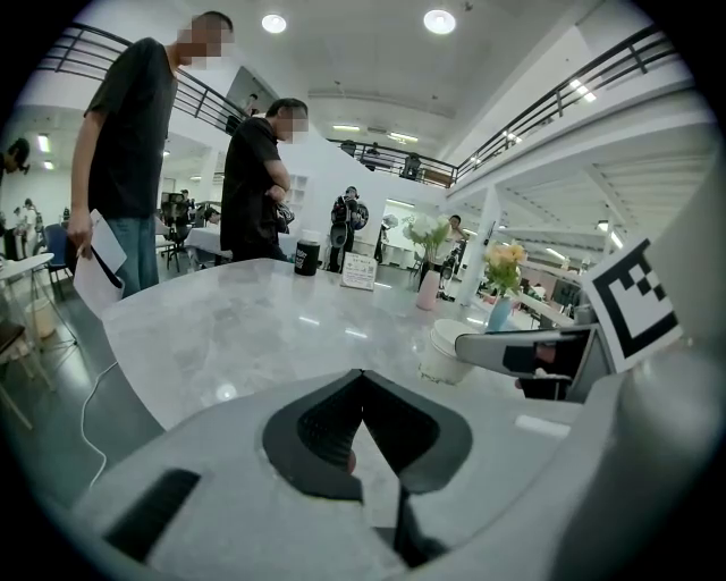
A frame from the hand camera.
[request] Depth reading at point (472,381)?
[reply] 0.26 metres
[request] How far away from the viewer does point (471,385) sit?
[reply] 0.25 metres
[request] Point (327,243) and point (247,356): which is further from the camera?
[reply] point (327,243)
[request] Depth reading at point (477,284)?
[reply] 2.74 metres
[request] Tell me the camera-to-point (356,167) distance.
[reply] 3.32 metres
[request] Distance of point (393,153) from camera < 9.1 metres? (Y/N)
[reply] Y
